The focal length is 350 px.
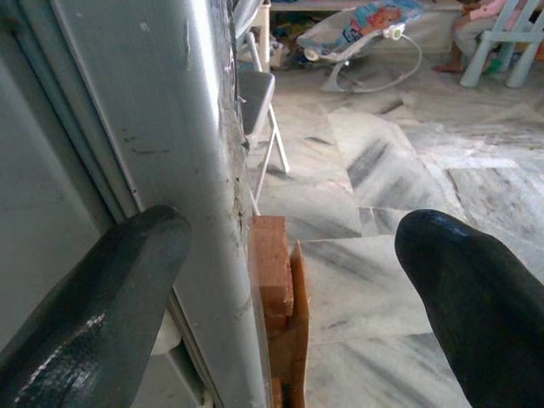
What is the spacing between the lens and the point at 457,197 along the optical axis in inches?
46.56

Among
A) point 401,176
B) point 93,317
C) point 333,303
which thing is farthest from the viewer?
point 401,176

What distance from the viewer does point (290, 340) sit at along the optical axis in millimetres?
797

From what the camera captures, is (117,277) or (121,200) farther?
(121,200)

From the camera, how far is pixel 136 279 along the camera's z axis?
6.8 centimetres

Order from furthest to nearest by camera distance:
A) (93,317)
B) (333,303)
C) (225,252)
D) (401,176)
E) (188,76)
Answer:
(401,176)
(333,303)
(225,252)
(188,76)
(93,317)

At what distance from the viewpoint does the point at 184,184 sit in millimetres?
96

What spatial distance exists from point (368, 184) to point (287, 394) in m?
0.76

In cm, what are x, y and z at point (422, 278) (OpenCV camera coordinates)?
(3.7, 1.9, 8.7)

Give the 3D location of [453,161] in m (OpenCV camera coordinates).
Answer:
(0.690, -0.161, 1.330)

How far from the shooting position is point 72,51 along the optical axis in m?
0.07

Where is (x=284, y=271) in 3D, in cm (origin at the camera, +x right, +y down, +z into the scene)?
(2.2, 14.8, 76.0)

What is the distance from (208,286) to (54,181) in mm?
64

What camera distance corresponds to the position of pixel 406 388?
76.1cm

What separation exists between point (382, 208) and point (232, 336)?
1047 mm

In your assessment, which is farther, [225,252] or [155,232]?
[225,252]

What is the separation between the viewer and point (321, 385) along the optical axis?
2.513 ft

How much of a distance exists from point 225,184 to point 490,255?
68mm

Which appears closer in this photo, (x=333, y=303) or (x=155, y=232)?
(x=155, y=232)

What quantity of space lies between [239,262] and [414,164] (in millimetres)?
1318

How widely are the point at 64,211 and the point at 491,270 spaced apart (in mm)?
102

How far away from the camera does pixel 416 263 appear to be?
8.9 centimetres

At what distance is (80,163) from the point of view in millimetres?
89
